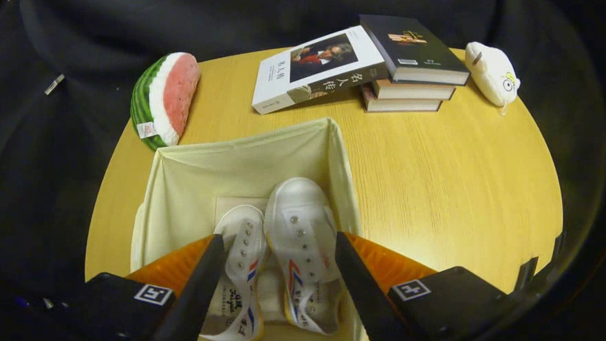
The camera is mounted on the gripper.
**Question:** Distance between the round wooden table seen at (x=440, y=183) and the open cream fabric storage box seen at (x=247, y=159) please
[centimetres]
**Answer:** ~32 cm

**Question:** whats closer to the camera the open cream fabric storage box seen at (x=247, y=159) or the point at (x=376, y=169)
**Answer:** the open cream fabric storage box seen at (x=247, y=159)

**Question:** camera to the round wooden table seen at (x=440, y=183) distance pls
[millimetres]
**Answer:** ~339 mm

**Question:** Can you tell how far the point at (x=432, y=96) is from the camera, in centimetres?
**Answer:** ~37 cm

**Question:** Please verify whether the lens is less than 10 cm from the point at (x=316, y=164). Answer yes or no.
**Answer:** no

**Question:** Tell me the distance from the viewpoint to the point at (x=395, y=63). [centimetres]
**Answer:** ~31 cm

